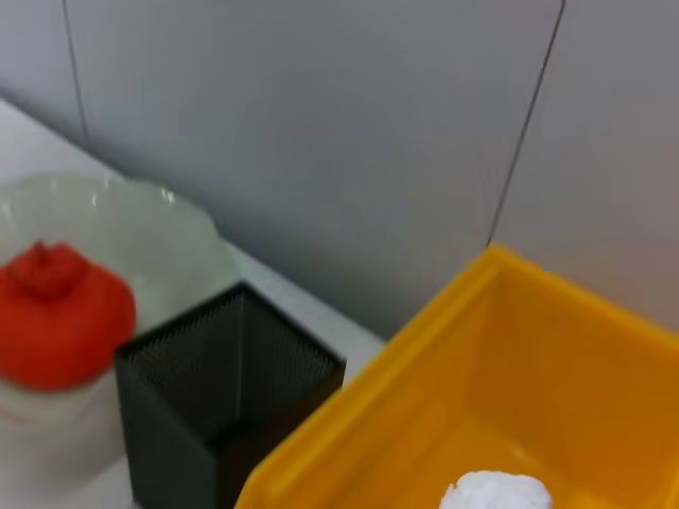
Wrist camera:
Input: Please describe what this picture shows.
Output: The picture shows several containers and a few objects on a pale surface in front of a grey panelled wall.
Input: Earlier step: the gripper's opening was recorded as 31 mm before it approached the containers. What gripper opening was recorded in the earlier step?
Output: The recorded gripper opening was 31 mm.
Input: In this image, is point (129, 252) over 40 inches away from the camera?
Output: No
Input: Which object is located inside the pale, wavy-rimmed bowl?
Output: A rounded red object is in the bowl.
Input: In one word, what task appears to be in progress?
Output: Sorting
